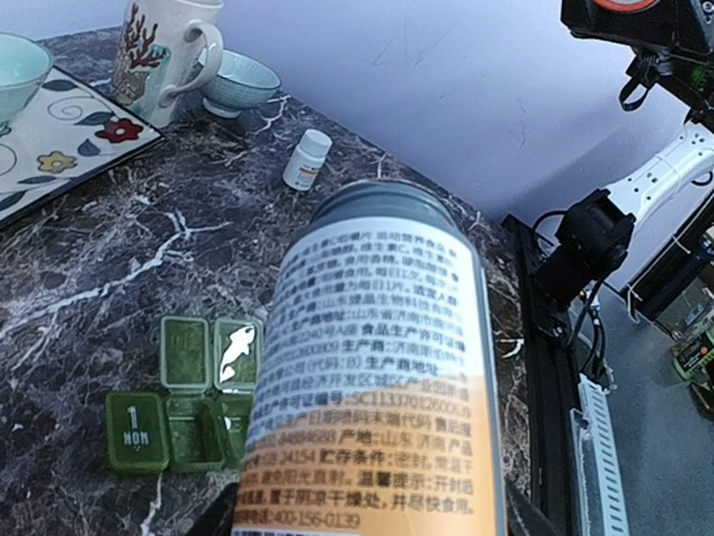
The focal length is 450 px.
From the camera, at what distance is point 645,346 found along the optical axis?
0.636m

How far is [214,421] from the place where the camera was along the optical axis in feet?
0.710

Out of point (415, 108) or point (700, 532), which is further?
point (415, 108)

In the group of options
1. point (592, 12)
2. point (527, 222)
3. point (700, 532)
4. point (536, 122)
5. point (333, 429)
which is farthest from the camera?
point (527, 222)

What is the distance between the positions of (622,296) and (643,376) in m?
0.235

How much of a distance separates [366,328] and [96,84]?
1.642 feet

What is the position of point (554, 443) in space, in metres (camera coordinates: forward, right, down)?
(0.357, 0.178, 0.158)

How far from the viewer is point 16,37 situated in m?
0.281

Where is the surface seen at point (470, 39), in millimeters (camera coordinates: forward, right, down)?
(616, 175, -350)

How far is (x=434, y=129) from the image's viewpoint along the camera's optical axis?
2.300 ft

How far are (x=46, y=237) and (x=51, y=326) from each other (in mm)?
75

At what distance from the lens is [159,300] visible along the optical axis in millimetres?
273

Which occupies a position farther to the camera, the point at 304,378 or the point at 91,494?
the point at 91,494

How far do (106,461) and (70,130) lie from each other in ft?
0.958

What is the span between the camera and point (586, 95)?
0.609m

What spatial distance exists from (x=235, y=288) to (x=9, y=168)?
0.665ft

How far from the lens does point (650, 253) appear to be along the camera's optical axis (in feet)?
2.324

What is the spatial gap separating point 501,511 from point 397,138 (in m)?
0.708

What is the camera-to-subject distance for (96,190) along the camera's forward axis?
12.21 inches

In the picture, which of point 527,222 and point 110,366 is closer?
point 110,366

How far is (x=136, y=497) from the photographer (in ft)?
0.588

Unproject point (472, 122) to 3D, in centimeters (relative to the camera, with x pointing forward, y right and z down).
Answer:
(68.0, 18.5, -23.3)

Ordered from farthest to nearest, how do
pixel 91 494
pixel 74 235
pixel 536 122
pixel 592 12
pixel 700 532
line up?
pixel 536 122
pixel 700 532
pixel 74 235
pixel 592 12
pixel 91 494
